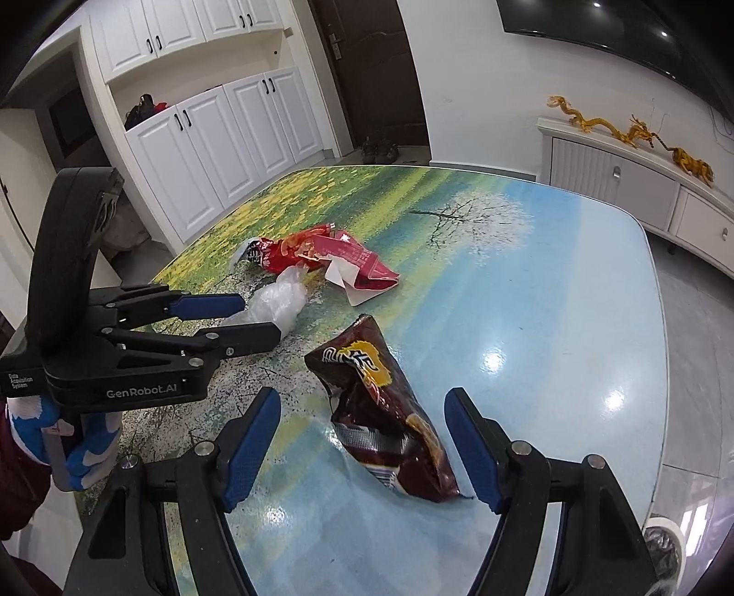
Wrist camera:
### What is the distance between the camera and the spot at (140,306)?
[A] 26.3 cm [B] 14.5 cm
B

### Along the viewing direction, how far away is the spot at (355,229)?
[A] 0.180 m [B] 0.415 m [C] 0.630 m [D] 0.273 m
D

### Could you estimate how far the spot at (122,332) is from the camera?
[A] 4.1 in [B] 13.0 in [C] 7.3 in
A

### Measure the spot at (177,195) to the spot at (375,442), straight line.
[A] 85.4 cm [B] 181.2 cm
B

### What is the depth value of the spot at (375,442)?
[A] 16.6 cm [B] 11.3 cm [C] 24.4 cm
B

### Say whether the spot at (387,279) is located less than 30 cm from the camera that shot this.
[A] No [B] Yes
B

